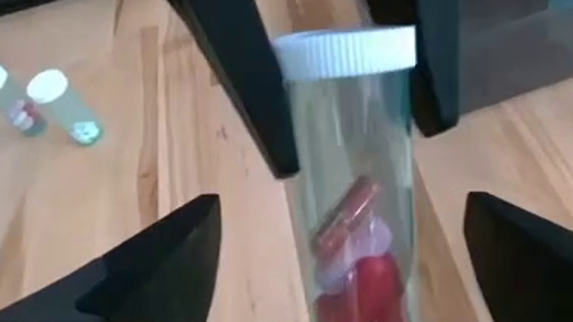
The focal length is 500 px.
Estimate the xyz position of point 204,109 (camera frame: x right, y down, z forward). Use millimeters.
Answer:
(-62, -40, 381)

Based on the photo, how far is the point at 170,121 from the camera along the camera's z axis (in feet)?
1.25

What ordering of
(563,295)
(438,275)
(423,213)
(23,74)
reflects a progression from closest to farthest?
(563,295), (438,275), (423,213), (23,74)

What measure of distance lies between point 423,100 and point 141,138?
0.31 meters

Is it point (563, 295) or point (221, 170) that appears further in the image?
point (221, 170)

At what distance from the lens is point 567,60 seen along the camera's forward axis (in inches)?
12.02

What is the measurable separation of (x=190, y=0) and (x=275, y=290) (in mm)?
230

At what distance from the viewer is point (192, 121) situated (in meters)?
0.38

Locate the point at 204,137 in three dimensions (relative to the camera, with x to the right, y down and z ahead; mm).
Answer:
(-60, -18, 366)

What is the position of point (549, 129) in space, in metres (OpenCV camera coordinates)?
(0.169, -0.020, 0.311)

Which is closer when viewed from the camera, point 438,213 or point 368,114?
point 368,114

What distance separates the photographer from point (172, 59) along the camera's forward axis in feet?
1.38

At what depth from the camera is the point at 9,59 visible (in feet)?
1.52

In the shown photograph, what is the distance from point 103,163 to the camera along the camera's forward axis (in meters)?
0.37

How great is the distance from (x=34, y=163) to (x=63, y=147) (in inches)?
0.95

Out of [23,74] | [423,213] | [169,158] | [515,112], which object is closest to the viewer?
[423,213]

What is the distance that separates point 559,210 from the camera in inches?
11.10

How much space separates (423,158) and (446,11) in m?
0.24

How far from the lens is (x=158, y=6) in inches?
18.27

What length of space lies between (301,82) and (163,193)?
0.28 meters

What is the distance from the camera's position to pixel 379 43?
8.2 centimetres

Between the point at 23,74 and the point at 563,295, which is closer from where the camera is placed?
the point at 563,295
